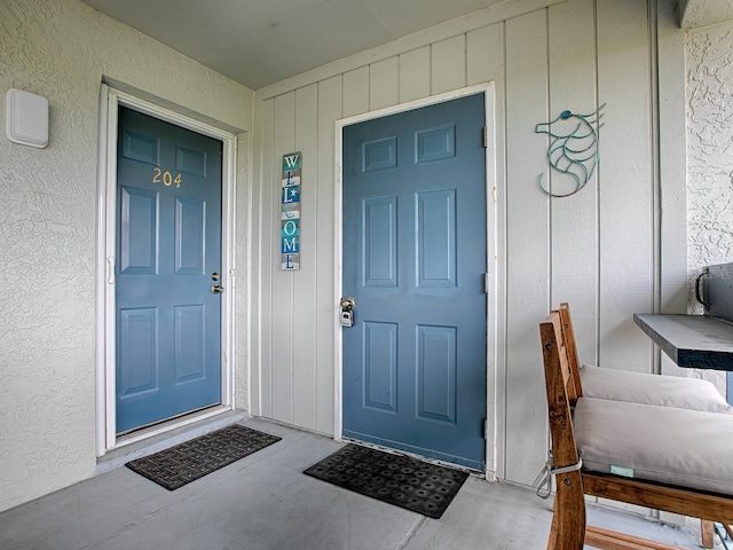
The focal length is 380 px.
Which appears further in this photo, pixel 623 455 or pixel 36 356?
pixel 36 356

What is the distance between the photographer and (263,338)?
9.39ft

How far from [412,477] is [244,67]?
279 centimetres

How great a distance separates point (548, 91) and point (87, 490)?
303 centimetres

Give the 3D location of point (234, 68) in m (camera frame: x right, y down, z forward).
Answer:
(-0.92, -1.43, 2.65)

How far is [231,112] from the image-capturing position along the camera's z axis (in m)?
2.82

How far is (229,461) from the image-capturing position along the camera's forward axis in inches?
86.4

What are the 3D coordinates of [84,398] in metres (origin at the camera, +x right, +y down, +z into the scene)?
(-1.48, 0.64, 2.00)

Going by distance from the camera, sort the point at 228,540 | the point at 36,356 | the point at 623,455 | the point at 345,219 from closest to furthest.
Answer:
1. the point at 623,455
2. the point at 228,540
3. the point at 36,356
4. the point at 345,219

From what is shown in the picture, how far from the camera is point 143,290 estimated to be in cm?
243

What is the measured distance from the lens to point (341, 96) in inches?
99.7

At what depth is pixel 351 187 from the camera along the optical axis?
2477 mm

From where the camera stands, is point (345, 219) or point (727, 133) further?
point (345, 219)

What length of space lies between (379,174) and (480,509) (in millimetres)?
1851

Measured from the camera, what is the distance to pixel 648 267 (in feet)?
5.63

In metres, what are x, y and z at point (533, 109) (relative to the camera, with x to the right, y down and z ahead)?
(0.85, -0.84, 1.94)

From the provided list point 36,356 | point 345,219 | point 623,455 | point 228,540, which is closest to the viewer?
point 623,455

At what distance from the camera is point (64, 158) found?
1952mm

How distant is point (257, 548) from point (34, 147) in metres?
2.08

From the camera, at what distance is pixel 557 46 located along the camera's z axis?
1888 mm

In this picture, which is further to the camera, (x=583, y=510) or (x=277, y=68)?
(x=277, y=68)

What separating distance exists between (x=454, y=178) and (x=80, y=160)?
1.99 metres

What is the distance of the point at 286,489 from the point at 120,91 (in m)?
2.44
